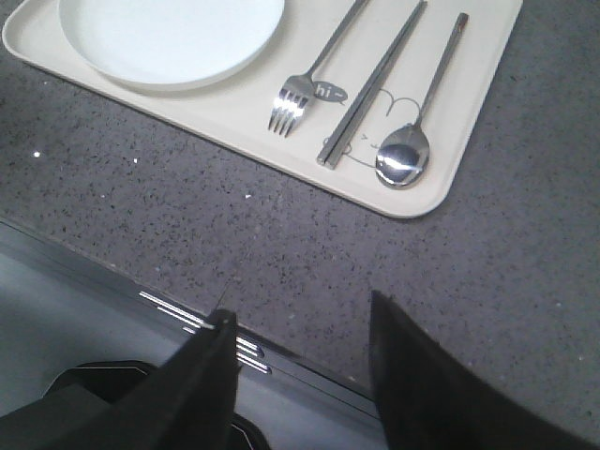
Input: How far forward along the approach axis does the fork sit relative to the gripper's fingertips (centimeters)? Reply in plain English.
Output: In the pointing direction, the distance still to close between the jaws and the fork is 26 cm.
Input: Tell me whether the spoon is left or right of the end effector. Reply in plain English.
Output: To bring the tool in line with the spoon, nudge it right.
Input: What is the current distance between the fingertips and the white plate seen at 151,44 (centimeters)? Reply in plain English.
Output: The white plate seen at 151,44 lies roughly 34 cm from the fingertips.
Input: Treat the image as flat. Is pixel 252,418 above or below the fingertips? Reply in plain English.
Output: In the image, pixel 252,418 is below the fingertips.
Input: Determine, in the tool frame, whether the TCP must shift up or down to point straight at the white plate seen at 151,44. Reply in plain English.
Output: In the tool frame, the vertical direction toward the white plate seen at 151,44 is up.
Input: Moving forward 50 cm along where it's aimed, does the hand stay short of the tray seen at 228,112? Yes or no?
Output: No.
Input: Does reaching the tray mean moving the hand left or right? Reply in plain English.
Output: To grasp the tray, the jaws have to slide left.
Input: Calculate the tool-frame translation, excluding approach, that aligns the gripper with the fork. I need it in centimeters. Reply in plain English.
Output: To center the fork on the tool axis, the gripper moves 1 cm left and 3 cm up.
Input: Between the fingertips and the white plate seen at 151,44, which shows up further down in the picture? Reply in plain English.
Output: In the picture, the fingertips appear further down.
